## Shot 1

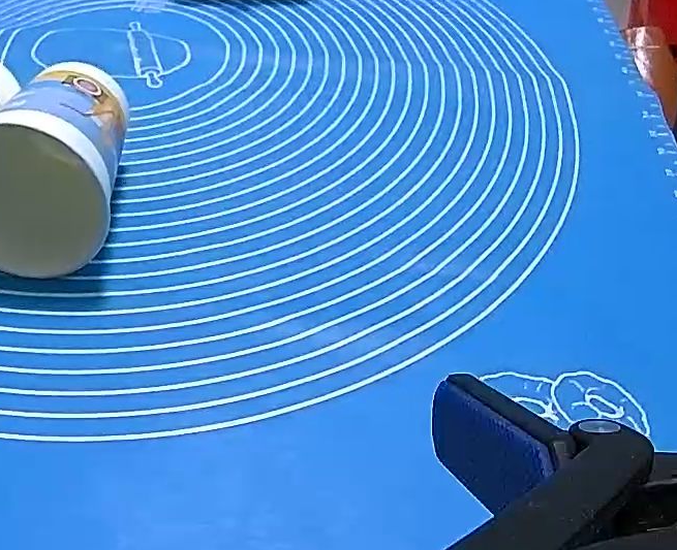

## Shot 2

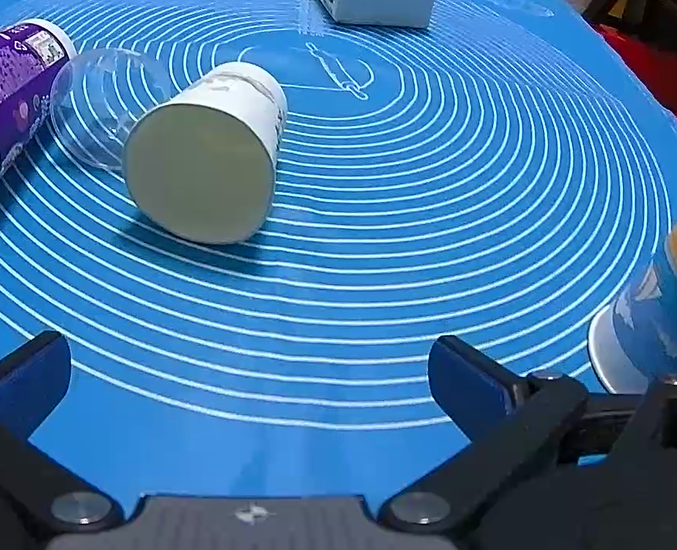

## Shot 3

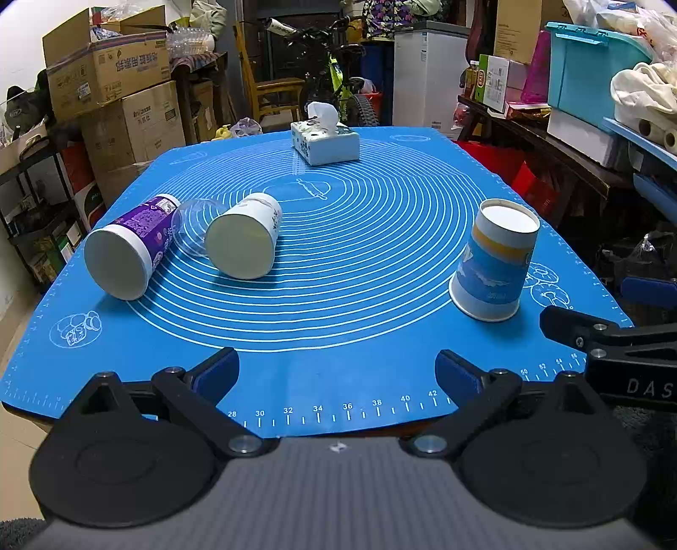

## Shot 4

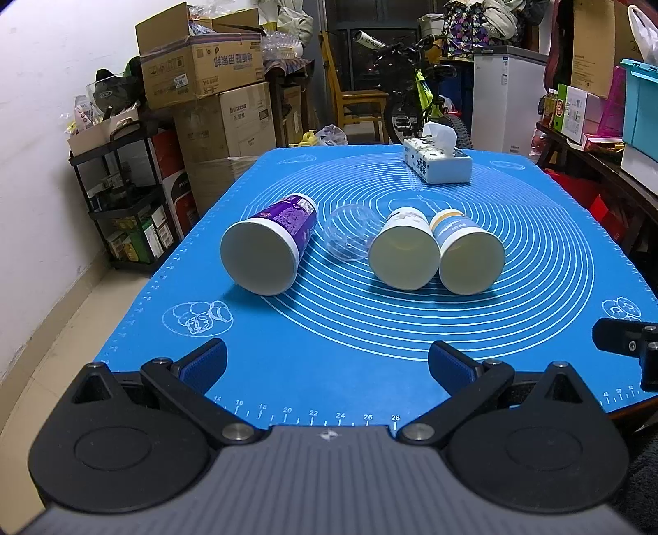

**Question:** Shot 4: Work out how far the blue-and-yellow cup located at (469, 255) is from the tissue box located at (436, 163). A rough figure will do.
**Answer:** about 278 millimeters

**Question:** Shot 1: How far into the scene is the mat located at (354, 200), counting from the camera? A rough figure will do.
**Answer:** about 353 millimeters

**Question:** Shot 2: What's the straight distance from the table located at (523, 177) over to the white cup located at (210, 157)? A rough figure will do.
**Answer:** about 202 millimeters

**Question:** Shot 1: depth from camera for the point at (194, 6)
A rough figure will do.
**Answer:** about 488 millimeters

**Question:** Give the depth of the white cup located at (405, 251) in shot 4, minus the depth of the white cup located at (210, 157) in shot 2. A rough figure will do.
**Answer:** 51 millimeters

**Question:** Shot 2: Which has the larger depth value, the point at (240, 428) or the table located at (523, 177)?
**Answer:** the table located at (523, 177)

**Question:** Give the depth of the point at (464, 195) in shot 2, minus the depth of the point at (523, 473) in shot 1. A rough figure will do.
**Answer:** 210 millimeters

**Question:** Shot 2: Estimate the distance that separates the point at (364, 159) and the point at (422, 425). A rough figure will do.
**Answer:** about 164 millimeters

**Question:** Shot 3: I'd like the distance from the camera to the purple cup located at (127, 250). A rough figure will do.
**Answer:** about 238 millimeters

